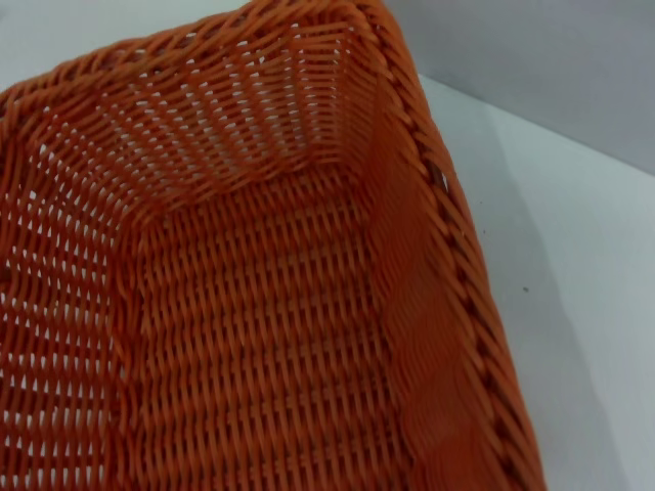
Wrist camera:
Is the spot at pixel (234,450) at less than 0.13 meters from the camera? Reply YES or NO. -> NO.
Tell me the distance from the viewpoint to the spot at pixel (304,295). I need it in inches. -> 12.3
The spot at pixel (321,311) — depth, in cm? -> 30.6
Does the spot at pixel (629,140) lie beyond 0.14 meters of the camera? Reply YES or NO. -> YES.
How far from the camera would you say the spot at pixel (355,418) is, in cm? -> 28.0
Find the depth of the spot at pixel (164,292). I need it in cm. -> 33.3
